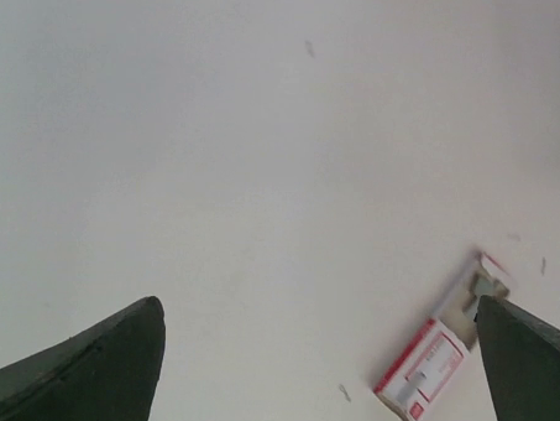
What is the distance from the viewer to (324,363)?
13.93 inches

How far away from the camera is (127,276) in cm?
34.2

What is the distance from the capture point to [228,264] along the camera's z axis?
0.358 m

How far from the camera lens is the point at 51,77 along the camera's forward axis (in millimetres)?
365

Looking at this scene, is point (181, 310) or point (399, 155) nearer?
point (181, 310)

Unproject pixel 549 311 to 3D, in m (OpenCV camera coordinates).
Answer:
(0.214, 0.080, 0.401)

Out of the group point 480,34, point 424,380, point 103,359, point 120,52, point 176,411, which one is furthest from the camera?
point 480,34

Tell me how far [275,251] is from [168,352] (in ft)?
0.311

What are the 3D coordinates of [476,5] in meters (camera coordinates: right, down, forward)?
(0.171, -0.178, 0.460)

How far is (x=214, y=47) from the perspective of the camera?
0.396 m

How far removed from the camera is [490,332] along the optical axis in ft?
0.430

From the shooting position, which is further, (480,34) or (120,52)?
(480,34)

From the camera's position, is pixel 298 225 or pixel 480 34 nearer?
pixel 298 225

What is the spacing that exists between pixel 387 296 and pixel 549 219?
162 millimetres

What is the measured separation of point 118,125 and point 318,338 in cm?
19.4

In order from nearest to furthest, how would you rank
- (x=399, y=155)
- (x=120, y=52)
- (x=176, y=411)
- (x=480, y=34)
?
(x=176, y=411) → (x=120, y=52) → (x=399, y=155) → (x=480, y=34)

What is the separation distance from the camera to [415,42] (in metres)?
0.436

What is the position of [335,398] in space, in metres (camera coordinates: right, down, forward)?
(0.038, 0.126, 0.350)

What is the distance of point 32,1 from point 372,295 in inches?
11.88

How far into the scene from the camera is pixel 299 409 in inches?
13.51

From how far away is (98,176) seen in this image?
0.355 metres

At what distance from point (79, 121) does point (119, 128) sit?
24mm

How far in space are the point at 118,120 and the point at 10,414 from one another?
0.310m
